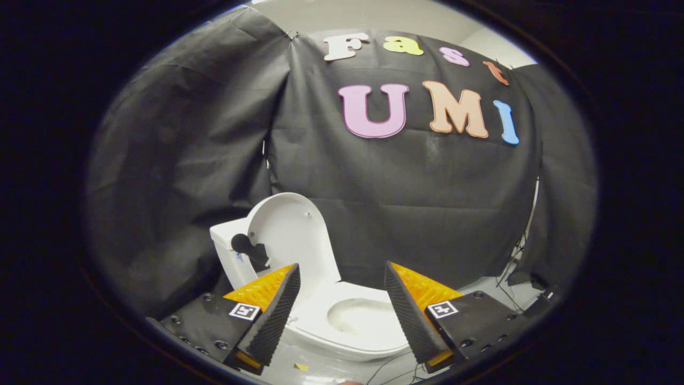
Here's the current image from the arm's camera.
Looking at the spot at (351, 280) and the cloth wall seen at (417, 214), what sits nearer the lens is the cloth wall seen at (417, 214).
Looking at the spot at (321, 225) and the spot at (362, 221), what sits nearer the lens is the spot at (321, 225).
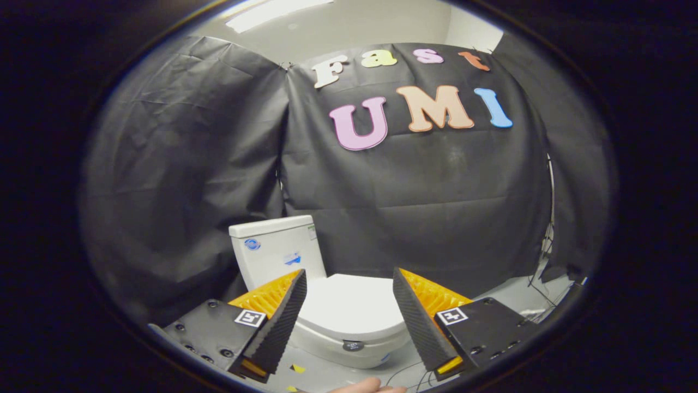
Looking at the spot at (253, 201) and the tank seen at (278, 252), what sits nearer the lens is the tank seen at (278, 252).
